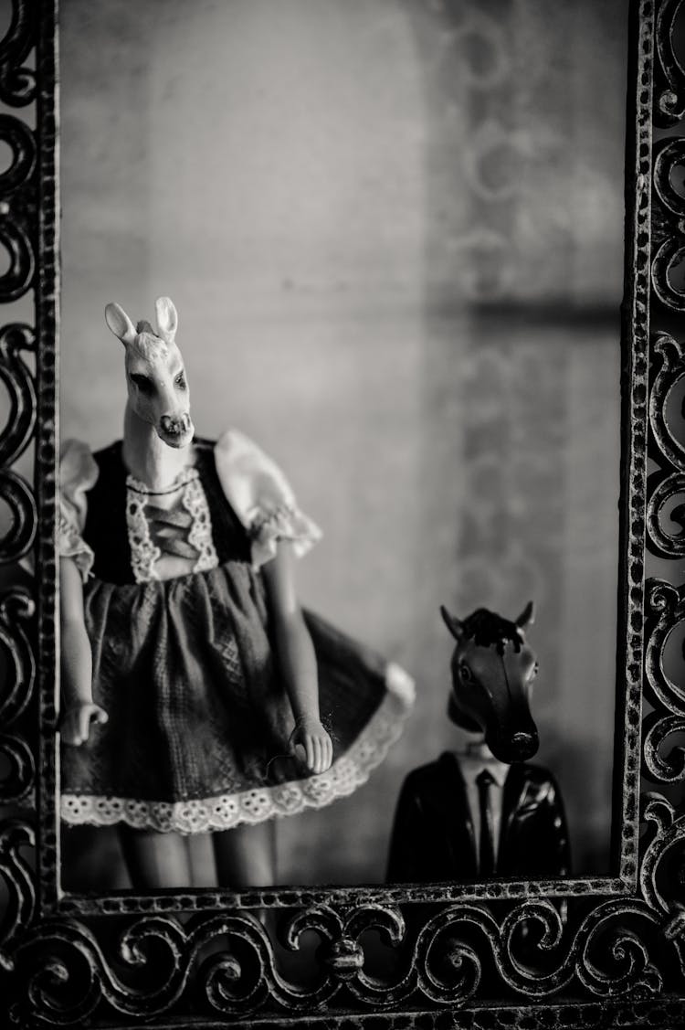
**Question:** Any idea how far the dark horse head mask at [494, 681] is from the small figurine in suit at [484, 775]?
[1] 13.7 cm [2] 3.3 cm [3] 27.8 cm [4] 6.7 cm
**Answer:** 2

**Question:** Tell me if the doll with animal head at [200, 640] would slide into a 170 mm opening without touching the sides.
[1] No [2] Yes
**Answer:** 2

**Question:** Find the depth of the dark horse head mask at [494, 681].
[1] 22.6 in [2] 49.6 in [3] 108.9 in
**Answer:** 1

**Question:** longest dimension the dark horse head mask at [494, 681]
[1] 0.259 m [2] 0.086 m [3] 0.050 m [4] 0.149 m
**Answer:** 3

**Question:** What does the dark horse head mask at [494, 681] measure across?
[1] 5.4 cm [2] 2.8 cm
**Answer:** 2

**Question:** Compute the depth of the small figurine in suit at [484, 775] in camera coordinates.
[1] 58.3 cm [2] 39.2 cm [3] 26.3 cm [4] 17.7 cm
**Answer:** 1

